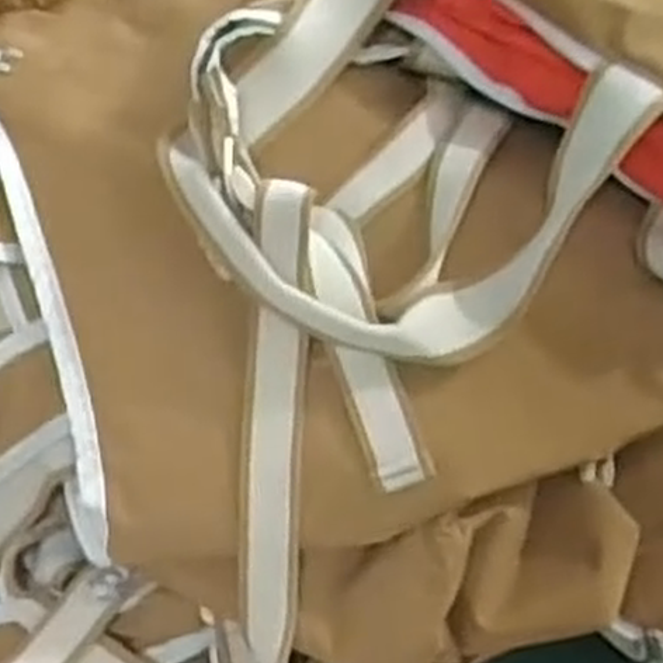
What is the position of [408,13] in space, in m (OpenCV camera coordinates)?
(0.038, -0.156, 0.546)

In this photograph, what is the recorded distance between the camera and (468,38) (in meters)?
0.54

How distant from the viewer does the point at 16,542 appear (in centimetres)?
53.8

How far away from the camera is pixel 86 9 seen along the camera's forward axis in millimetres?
640

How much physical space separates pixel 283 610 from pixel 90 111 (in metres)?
0.26

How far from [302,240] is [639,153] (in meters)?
0.17

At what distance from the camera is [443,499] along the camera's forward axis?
1.573 feet

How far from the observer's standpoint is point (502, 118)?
0.54 meters

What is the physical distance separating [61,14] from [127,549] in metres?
0.32

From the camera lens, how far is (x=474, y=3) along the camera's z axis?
0.53 metres

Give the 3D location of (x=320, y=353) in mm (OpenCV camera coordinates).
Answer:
(-5, 9, 482)

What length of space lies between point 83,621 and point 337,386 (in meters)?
0.16

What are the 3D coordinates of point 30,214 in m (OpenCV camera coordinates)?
(-0.143, -0.056, 0.527)

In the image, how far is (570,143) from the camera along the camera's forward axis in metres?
0.49

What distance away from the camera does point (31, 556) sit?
0.54 metres

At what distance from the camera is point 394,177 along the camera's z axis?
1.695 feet

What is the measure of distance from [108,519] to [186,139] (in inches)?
6.87

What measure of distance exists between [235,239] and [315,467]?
0.10m
